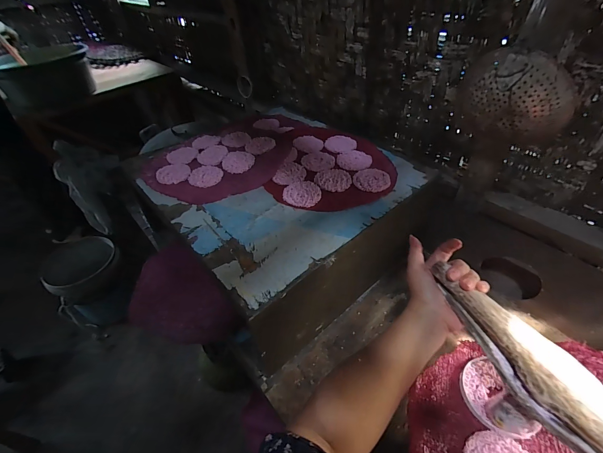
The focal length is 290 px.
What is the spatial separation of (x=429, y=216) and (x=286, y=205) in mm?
344

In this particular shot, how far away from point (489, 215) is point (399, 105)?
0.41 m

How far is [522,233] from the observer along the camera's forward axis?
647 millimetres

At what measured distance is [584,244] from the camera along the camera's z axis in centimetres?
60.2

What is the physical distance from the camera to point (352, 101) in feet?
3.24

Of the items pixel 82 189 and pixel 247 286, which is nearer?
pixel 247 286

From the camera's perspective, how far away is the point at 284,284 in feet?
1.51

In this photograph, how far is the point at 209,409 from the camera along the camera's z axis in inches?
48.80

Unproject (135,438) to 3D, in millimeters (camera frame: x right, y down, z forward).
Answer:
(-652, 832, 1149)

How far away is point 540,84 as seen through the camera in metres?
0.45

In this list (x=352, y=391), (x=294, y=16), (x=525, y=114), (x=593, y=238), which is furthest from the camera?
(x=294, y=16)

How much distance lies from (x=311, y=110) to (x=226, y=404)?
49.90 inches

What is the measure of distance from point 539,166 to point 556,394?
622mm

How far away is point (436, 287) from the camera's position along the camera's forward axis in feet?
1.20

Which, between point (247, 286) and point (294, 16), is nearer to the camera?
point (247, 286)

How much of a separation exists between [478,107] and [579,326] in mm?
474

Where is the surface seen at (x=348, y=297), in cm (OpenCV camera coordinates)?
(10.5, 15.8, 65.2)

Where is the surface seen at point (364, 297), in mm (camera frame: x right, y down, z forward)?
(154, 173, 717)

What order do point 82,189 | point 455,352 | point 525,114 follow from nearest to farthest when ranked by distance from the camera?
point 455,352, point 525,114, point 82,189

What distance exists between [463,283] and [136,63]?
1976mm

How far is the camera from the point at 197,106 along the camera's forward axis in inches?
62.15

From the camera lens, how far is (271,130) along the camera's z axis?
2.799 feet

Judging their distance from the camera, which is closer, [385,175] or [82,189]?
[385,175]
